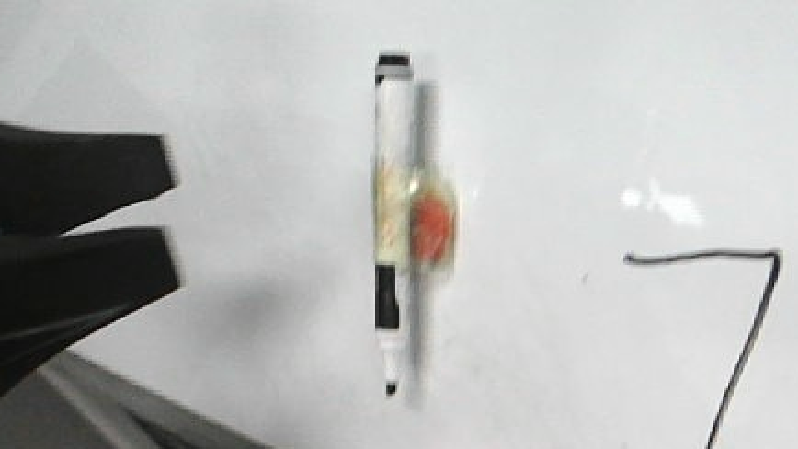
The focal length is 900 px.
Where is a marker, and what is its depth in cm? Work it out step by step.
Location: (392, 78)
Edges: (389, 394), (395, 52)
Span in pixels = √((395 - 389)² + (394 - 52)²) = 342 px
Actual span ≈ 14.3 cm
Depth = focal length · actual span / span in pixels = 900 · 14.3 / 342 = 37.6 cm
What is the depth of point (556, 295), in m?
0.35
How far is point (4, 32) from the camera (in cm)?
67.5
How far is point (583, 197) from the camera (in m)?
0.34
